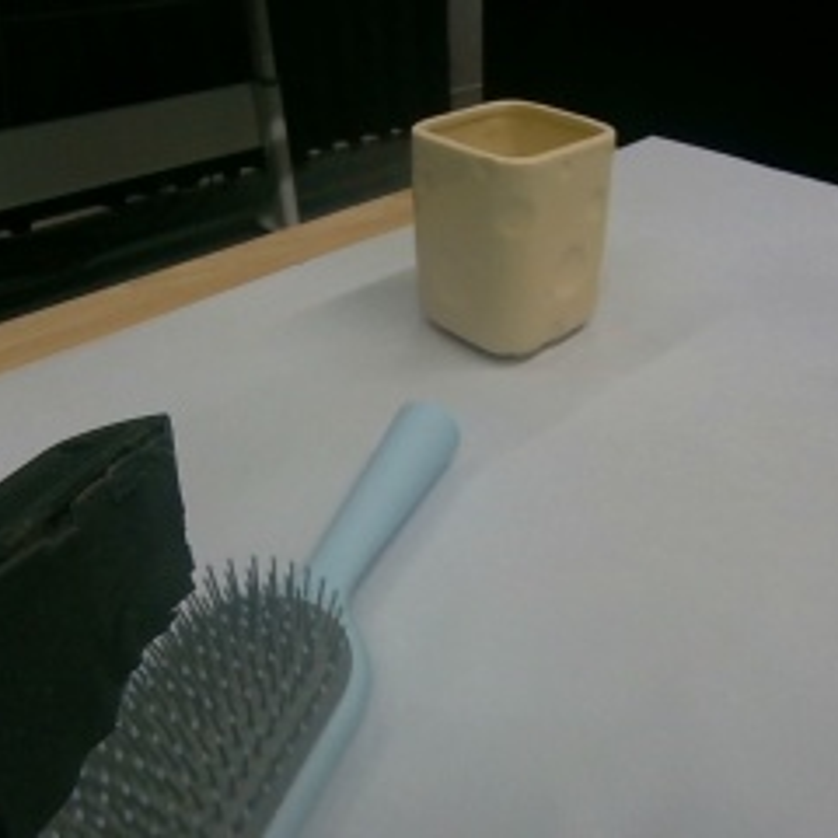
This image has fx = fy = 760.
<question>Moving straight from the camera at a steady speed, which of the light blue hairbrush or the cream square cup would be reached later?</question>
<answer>the cream square cup</answer>
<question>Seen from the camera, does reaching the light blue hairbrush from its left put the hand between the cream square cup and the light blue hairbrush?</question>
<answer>no</answer>
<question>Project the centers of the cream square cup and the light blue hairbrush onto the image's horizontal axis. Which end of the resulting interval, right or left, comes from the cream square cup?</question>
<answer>right</answer>
